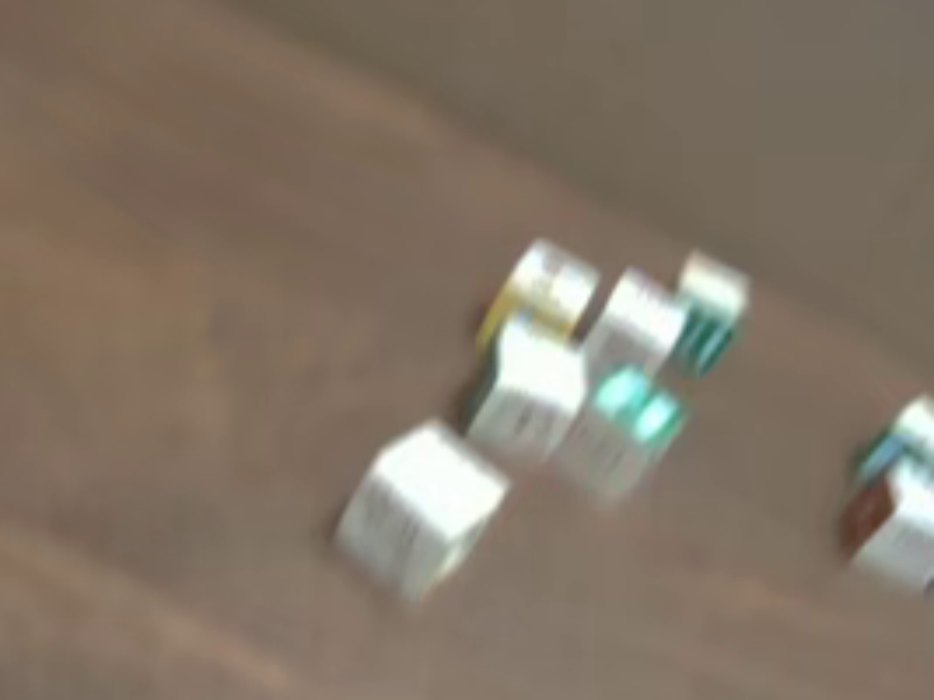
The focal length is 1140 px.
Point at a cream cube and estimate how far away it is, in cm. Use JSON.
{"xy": [904, 519], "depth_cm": 41.4}
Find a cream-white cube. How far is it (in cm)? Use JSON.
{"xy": [432, 495], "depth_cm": 30.3}
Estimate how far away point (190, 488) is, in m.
0.312
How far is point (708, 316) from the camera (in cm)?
47.6
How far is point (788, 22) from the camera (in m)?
0.538
